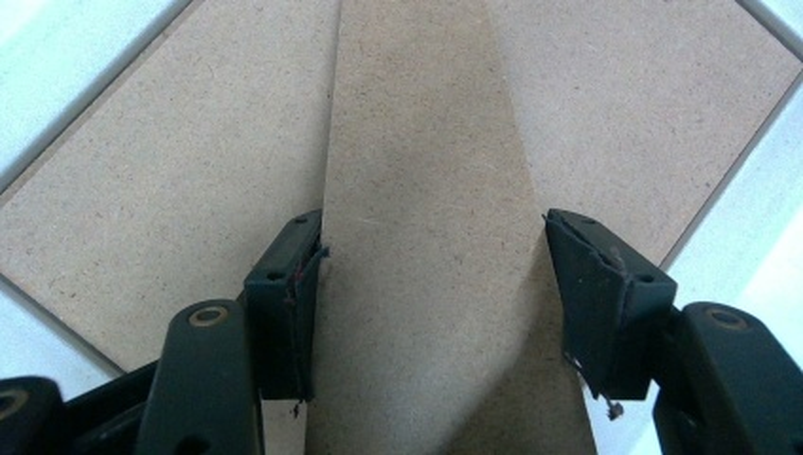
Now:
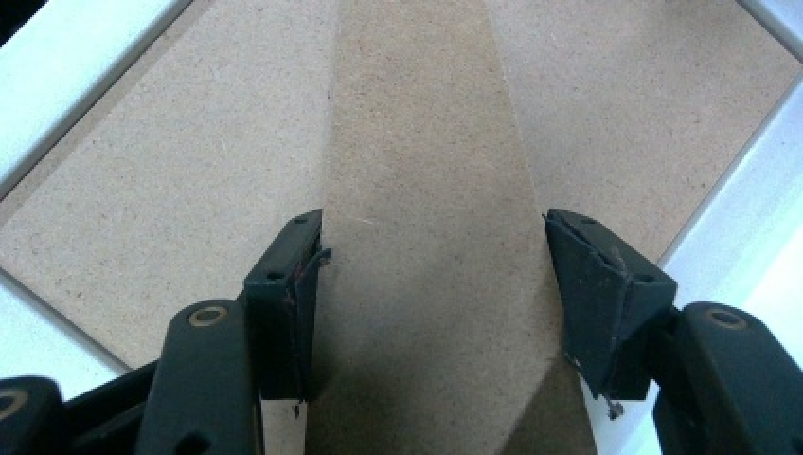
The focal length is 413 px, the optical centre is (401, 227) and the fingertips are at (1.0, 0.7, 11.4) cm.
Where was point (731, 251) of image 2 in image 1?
[738, 250]
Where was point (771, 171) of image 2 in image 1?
[776, 170]
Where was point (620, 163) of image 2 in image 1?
[623, 163]
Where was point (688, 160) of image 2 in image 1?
[692, 159]
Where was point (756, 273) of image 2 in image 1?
[762, 273]
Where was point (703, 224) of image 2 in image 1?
[709, 223]
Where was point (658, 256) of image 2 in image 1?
[663, 256]
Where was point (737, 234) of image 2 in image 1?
[743, 233]
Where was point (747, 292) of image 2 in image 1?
[752, 292]
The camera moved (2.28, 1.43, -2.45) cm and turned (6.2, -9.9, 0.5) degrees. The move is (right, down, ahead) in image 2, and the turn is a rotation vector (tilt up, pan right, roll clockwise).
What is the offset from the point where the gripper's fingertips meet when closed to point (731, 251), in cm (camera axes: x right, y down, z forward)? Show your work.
Match in image 1: (738, 250)
Lens distortion: small
Corrected for the turn = (738, 250) rotated by (-6.2, 9.9, -0.5) degrees = (884, 300)
Disparity in x = 884 - 731 = 153 px
Pixels from centre = 884 - 401 = 483 px
Depth = (focal length * move right - pixels from centre * move ahead) / disparity = (413 * 2.28 - 483 * (-2.45)) / 153 = (941.64 - (-1183.35)) / 153 = 2124.99 / 153 = 13.9 cm
Right of the camera ~ 11.3 cm
Down from the camera ~ 0.8 cm
Offset = (right, down, depth) - fingertips = (11.3, 0.8, 13.9) - (1.0, 0.7, 11.4) = (10.3, 0.1, 2.5) cm
Would the fingertips close on that exact spot? no
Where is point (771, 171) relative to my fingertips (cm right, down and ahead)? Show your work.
Match in image 1: (776, 170)
Lens distortion: small
Corrected for the turn = (776, 170) rotated by (-6.2, 9.9, -0.5) degrees = (926, 204)
Disparity in x = 926 - 771 = 155 px
Pixels from centre = 926 - 401 = 525 px
Depth = (focal length * move right - pixels from centre * move ahead) / disparity = (413 * 2.28 - 525 * (-2.45)) / 155 = (941.64 - (-1286.25)) / 155 = 2227.89 / 155 = 14.4 cm
Right of the camera ~ 13.1 cm
Down from the camera ~ -2.0 cm
Offset = (right, down, depth) - fingertips = (13.1, -2.0, 14.4) - (1.0, 0.7, 11.4) = (12.1, -2.7, 3.0) cm
Would the fingertips close on that exact spot? no
